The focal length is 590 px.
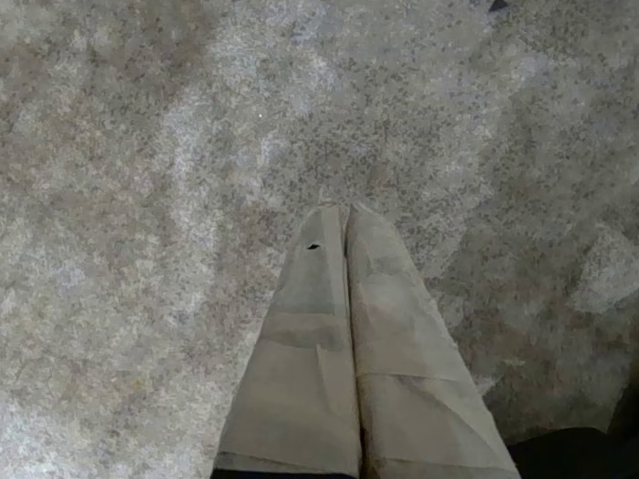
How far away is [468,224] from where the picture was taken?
0.49 meters

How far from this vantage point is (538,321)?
514 mm

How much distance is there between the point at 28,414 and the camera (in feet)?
1.71

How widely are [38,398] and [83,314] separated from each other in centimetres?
9.4

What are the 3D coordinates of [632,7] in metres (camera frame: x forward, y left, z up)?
(0.459, -0.234, 0.174)

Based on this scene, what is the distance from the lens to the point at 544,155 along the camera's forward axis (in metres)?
0.48

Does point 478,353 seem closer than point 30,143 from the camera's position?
No

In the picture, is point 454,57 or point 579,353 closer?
point 454,57

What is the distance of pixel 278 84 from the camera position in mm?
464

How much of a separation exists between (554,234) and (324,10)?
0.850 feet

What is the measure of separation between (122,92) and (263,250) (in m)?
0.17

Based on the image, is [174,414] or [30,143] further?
[174,414]

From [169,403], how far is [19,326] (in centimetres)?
14.8

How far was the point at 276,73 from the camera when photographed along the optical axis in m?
0.46

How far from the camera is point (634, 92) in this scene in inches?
18.64

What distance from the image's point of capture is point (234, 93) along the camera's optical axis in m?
0.46

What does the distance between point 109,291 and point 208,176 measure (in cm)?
13.3

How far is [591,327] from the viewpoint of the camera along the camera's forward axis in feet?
1.69

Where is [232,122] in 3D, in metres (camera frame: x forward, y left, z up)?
(0.469, 0.070, 0.093)

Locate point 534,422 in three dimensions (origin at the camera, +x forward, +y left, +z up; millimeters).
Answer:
(535, -191, -165)

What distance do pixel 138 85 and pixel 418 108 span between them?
0.22 m
